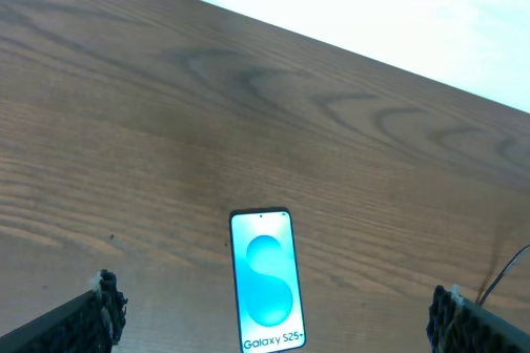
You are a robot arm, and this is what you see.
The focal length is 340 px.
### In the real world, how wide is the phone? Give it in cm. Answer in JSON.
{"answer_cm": 7.5}

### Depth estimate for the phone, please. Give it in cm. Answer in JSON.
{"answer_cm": 38.3}

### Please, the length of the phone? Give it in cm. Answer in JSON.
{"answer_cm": 16.0}

